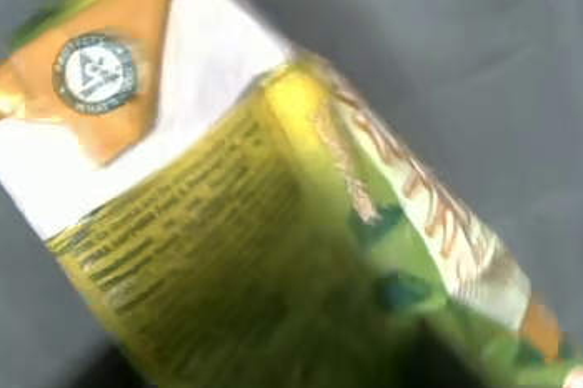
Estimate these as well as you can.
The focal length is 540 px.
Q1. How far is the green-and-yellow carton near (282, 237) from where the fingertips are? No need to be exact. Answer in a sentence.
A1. The green-and-yellow carton near (282, 237) lies roughly 0.03 m from the fingertips.

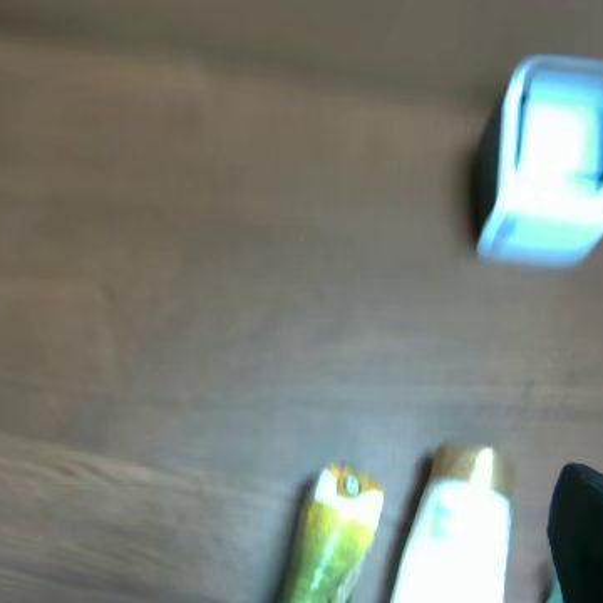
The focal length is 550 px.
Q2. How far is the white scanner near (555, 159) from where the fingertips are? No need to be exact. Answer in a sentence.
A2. The white scanner near (555, 159) lies roughly 0.41 m from the fingertips.

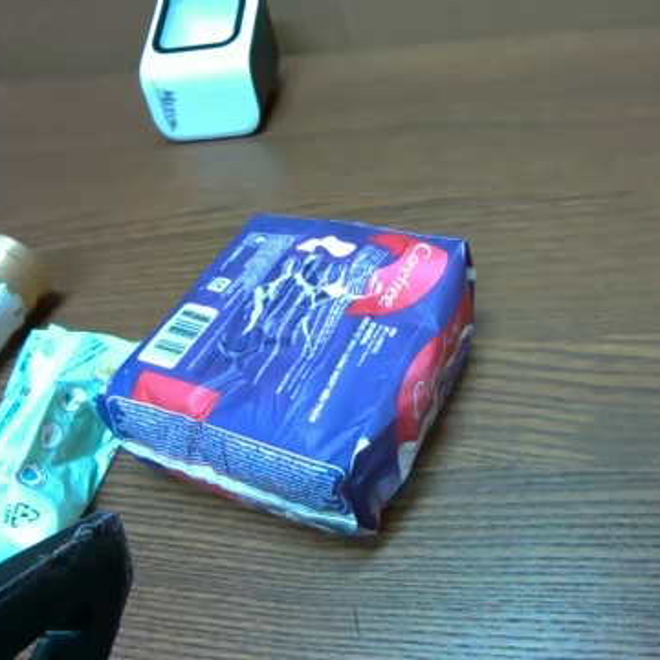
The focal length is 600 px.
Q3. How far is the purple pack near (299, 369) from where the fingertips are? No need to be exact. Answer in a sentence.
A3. The purple pack near (299, 369) lies roughly 0.14 m from the fingertips.

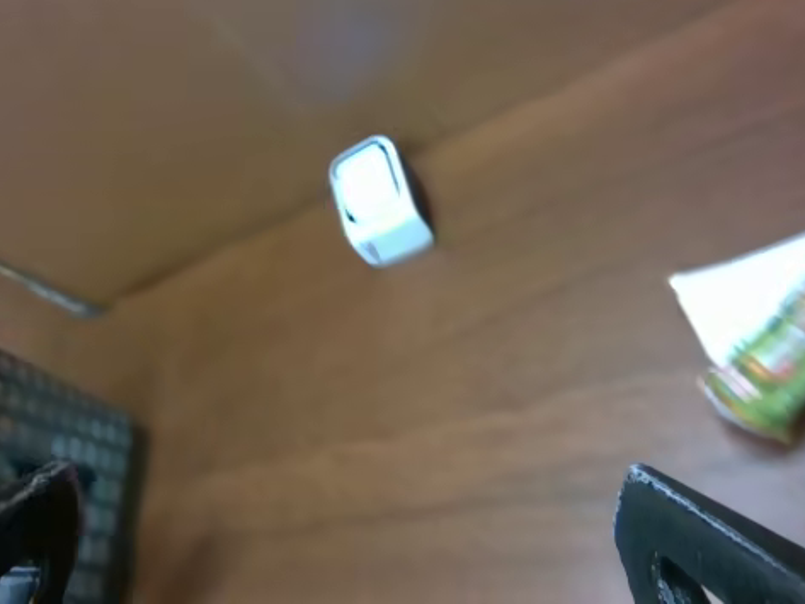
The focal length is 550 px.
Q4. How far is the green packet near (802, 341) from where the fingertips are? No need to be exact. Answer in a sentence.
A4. The green packet near (802, 341) lies roughly 0.38 m from the fingertips.

